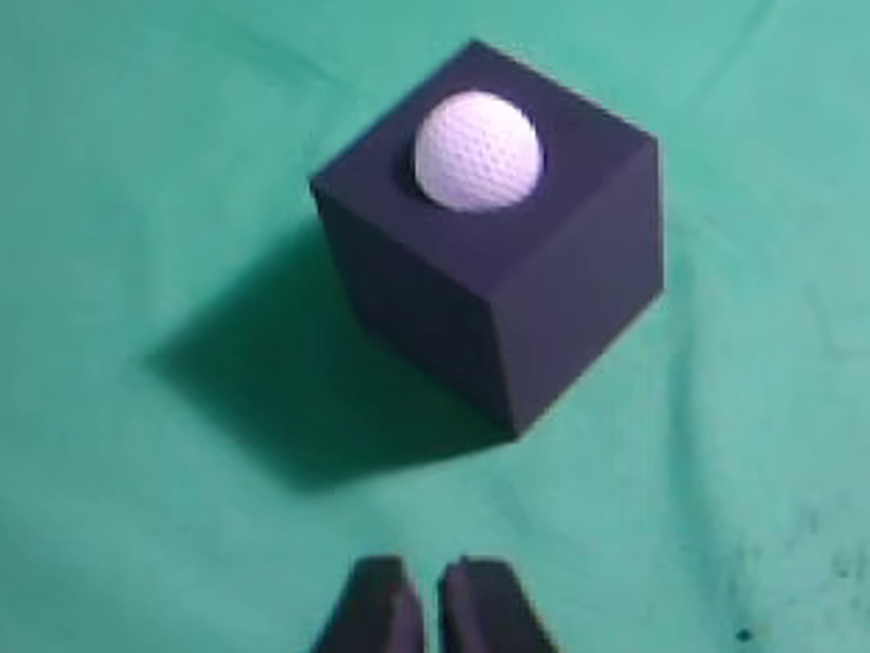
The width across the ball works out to 39 millimetres.
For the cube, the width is 109 millimetres.
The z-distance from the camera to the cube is 400 millimetres.
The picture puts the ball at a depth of 412 millimetres.
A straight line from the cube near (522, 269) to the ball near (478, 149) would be 40 millimetres long.
